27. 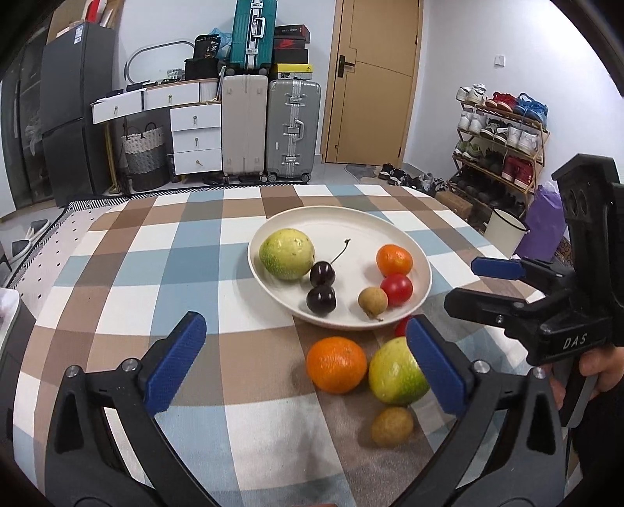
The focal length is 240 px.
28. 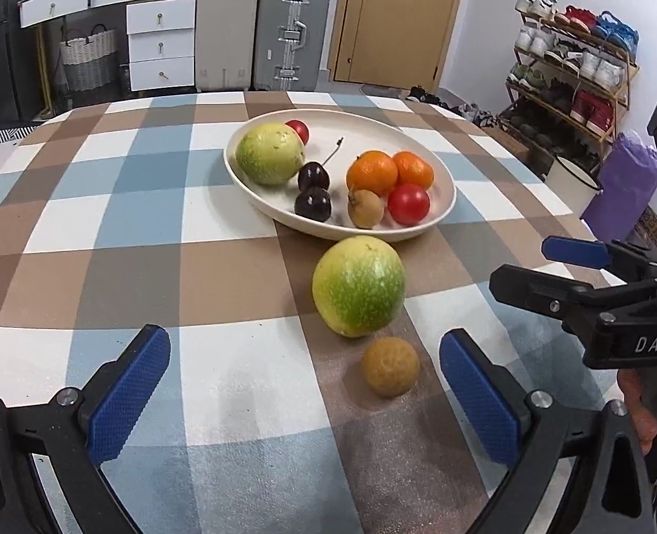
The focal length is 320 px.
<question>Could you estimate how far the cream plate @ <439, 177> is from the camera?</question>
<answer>0.32 meters</answer>
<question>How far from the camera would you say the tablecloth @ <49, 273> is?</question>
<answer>0.18 meters</answer>
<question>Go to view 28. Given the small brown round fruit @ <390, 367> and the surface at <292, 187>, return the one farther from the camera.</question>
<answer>the surface at <292, 187></answer>
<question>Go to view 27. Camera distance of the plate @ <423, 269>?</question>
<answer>0.28 meters</answer>
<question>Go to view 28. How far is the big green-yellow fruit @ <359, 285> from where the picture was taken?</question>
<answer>0.17 meters</answer>
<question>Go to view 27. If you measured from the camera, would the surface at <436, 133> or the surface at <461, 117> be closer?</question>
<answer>the surface at <461, 117></answer>
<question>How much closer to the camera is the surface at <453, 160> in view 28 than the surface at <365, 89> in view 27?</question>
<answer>1.96 meters</answer>
